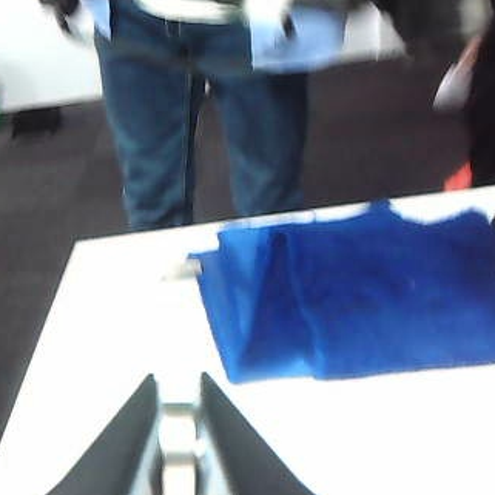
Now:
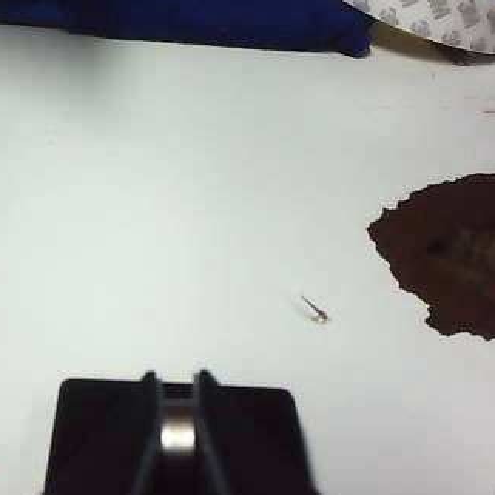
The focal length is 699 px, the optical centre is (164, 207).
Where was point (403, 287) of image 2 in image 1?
out of view
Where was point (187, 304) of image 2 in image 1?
out of view
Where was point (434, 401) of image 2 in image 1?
out of view
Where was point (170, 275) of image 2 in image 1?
out of view
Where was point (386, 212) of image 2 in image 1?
out of view
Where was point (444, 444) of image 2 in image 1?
out of view
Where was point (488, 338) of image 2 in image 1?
out of view
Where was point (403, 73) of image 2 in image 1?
out of view
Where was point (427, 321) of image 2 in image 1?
out of view
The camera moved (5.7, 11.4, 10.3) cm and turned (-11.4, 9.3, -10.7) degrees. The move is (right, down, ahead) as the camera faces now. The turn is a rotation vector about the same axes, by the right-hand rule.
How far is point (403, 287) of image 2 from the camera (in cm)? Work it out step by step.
Same point in image 1: out of view, so can't triangulate
Estimated depth ≈ 22.4 cm
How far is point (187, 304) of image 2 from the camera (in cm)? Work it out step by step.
Same point in image 1: out of view, so can't triangulate
Estimated depth ≈ 20.9 cm
